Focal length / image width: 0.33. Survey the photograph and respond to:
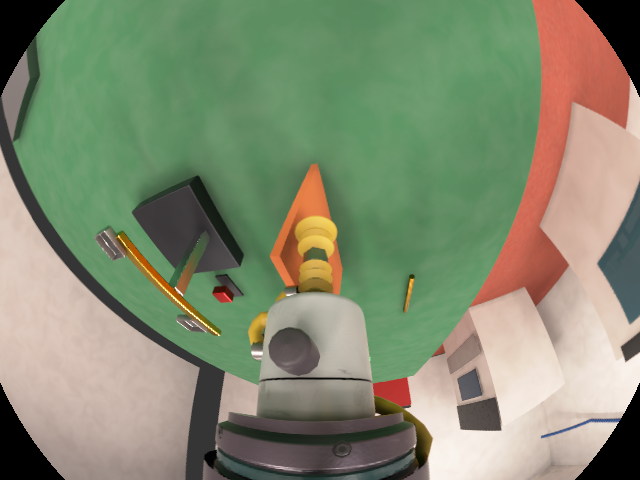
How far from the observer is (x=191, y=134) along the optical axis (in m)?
0.170

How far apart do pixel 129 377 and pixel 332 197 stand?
5451 mm

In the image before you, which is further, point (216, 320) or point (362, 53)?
point (216, 320)

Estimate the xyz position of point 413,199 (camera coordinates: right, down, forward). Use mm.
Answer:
(110, -47, 228)

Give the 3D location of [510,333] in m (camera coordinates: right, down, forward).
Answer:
(2.422, 1.189, 1.713)

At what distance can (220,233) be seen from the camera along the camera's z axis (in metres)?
0.233

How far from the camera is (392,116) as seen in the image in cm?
16.6

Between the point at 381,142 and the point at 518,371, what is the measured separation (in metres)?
3.044

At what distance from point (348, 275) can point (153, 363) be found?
5.665 meters

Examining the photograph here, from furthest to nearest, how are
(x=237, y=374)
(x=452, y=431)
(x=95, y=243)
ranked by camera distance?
(x=452, y=431), (x=237, y=374), (x=95, y=243)

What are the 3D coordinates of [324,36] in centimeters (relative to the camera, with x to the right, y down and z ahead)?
(0.4, -16.9, 11.7)

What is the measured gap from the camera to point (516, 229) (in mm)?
1311

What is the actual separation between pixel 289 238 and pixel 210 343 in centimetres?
65.5

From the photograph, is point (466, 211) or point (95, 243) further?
point (95, 243)

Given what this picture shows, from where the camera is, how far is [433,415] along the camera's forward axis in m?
2.802

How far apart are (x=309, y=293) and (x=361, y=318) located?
0.022m

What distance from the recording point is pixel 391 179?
212 millimetres

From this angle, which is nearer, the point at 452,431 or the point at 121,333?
the point at 452,431

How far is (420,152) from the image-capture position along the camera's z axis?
189mm

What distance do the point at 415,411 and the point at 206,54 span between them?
16.762 ft

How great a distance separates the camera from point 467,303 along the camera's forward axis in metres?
0.414

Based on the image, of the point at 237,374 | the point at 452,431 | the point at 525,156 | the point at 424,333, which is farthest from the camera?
the point at 452,431

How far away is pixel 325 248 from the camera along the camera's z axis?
0.366ft
